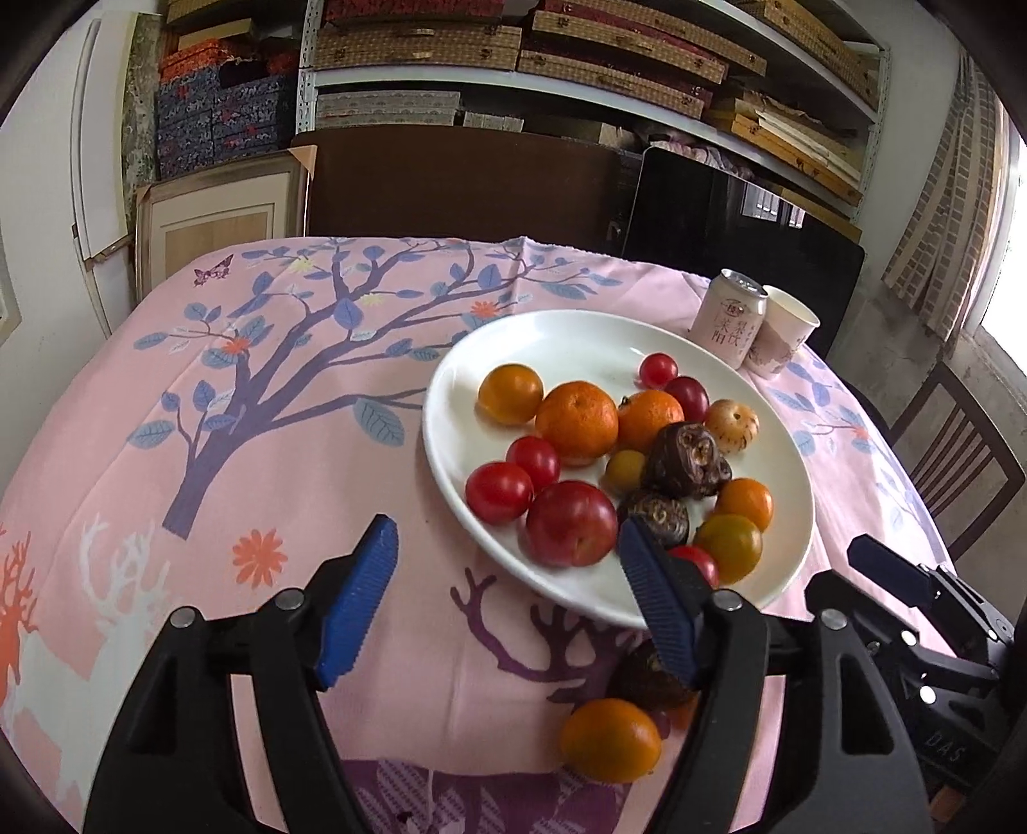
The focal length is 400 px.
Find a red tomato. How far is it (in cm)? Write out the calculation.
Position in the image: (499, 491)
Edge pixels: (476, 469), (521, 514)
Size in the image = √((521 - 476)² + (514 - 469)²) = 64 px
True size ≈ 2.9 cm
Depth = focal length × true size / size in the image = 400 × 2.9 / 64 = 18.1 cm
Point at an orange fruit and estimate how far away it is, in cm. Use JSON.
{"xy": [610, 738], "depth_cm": 10.2}
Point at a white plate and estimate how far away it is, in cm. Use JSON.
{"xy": [578, 344], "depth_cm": 30.8}
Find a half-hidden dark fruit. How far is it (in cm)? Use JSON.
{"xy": [649, 680], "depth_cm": 12.4}
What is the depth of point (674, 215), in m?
0.88
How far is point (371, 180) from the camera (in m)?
0.85
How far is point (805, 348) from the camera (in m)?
0.42
